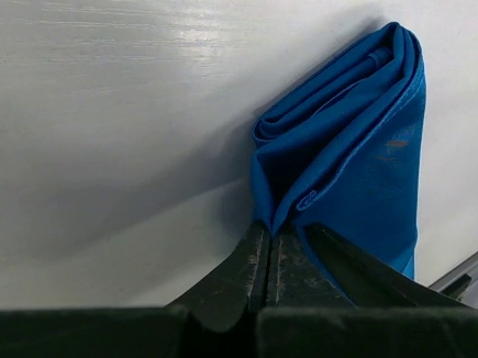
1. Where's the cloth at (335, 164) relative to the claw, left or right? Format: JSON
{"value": "right"}
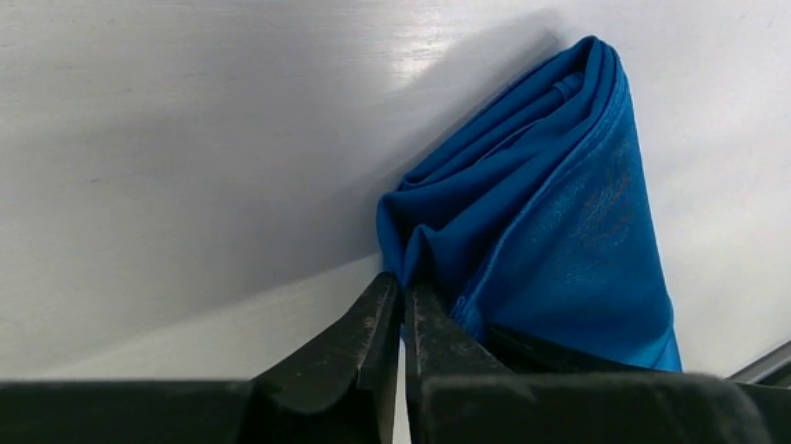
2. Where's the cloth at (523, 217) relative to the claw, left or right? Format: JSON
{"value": "right"}
